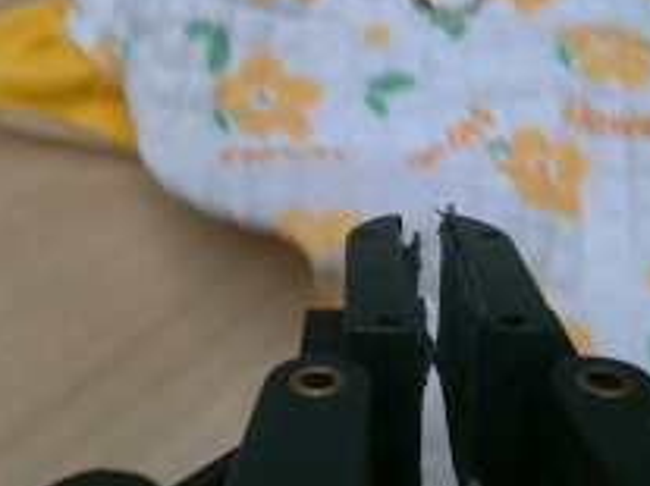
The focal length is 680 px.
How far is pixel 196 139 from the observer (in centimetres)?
17.8

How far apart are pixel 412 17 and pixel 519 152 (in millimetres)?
56

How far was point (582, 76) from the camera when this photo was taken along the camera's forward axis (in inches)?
7.16

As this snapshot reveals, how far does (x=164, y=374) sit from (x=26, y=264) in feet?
0.163

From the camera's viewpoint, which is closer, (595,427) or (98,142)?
(595,427)

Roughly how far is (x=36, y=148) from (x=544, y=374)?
0.169 meters

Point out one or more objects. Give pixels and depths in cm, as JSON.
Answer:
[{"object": "dress", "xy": [629, 126], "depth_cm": 17.3}]

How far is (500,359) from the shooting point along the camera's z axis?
0.242ft

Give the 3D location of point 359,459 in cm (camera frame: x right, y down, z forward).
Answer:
(0.3, 1.8, 5.8)

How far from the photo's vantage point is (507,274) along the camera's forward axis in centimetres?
8.3

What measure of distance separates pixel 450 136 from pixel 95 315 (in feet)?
0.328

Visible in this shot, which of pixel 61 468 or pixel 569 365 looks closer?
pixel 569 365

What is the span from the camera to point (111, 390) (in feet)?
0.522

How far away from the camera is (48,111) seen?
0.639ft

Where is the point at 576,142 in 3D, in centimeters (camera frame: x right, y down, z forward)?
(6.5, -2.6, 17.3)

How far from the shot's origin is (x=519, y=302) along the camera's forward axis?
0.078 metres

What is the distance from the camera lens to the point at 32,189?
19.0cm
